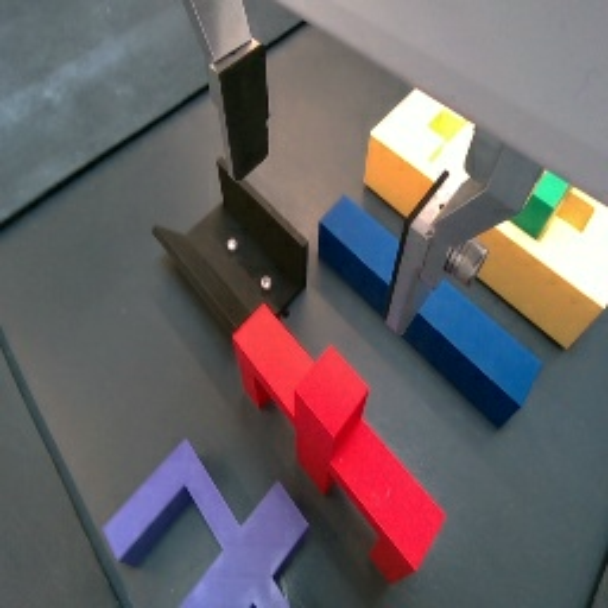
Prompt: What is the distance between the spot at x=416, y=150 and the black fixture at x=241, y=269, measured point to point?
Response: ~19.2 cm

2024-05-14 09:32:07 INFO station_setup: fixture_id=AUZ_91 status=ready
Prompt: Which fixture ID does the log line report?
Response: The log line reports fixture ID AUZ_91.

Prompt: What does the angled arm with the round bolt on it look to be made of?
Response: Grey metal

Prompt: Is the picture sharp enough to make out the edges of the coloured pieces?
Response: Yes, the edges are fairly clear, though the image is a little soft and low in resolution.

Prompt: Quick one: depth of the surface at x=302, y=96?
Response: ~48.7 cm

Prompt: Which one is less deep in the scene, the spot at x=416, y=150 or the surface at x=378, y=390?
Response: the surface at x=378, y=390

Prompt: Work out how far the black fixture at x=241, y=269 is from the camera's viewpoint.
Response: ~35.9 cm

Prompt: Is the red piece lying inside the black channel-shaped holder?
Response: No, the red piece sits on the dark surface outside the holder.

